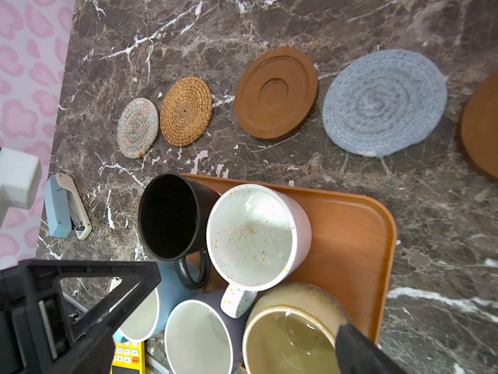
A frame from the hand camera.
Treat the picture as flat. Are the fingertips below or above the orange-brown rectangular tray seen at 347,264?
The fingertips appear below the orange-brown rectangular tray seen at 347,264 in the picture.
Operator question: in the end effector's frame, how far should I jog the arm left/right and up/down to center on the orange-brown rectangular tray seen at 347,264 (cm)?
Shift 13.5 cm to the right and 7.6 cm down.
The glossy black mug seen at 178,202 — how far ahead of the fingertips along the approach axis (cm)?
21.6 cm ahead.
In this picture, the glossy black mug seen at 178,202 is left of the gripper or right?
Left.
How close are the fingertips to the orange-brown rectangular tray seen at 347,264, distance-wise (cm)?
I'd put it at 20.7 cm.
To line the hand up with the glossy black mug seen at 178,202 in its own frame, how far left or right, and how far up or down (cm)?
To line the gripper up with the glossy black mug seen at 178,202 in its own frame, it should move 6.1 cm to the left and 4.5 cm down.
